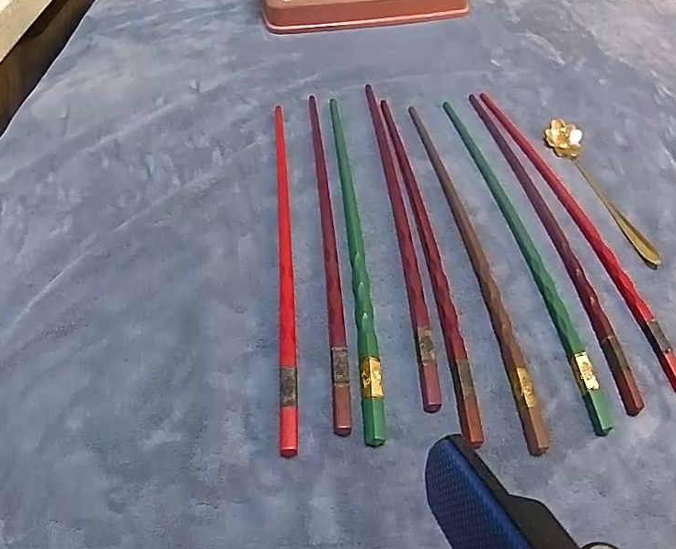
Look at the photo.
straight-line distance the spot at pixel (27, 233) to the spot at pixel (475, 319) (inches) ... 10.4
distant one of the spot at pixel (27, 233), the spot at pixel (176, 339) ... spot at pixel (27, 233)
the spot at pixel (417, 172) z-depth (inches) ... 13.2
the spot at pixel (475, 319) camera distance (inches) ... 10.6
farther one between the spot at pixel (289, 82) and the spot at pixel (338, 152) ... spot at pixel (289, 82)
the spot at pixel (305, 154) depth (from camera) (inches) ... 13.6
